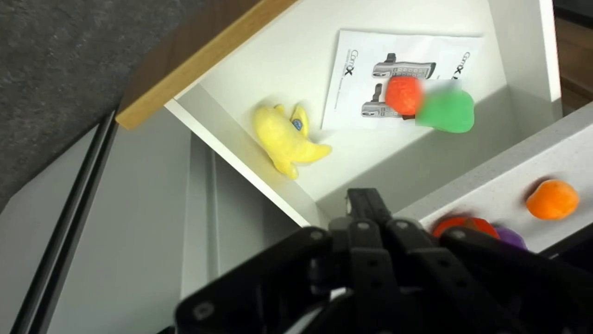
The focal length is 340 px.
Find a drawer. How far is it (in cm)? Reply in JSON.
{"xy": [370, 170], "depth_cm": 59.8}
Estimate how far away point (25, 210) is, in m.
0.979
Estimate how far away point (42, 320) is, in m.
0.521
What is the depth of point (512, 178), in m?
0.427
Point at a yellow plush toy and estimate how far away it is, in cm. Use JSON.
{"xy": [283, 139], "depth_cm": 47.7}
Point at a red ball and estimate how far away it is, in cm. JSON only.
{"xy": [403, 95], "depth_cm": 48.6}
